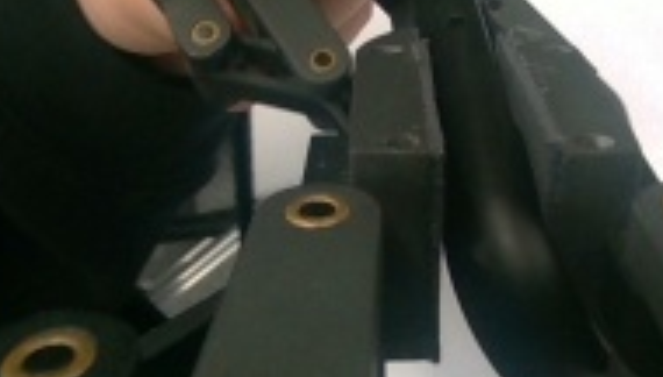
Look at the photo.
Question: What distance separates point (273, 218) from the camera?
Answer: around 78 mm

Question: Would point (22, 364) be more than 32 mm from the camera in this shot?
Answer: yes

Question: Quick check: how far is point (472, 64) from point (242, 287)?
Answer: around 59 mm

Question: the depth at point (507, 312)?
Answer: around 86 mm

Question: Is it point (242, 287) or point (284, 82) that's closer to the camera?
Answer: point (242, 287)

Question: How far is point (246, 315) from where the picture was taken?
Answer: around 65 mm

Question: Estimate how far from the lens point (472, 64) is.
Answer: around 112 mm

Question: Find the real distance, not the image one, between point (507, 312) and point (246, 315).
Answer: around 35 mm

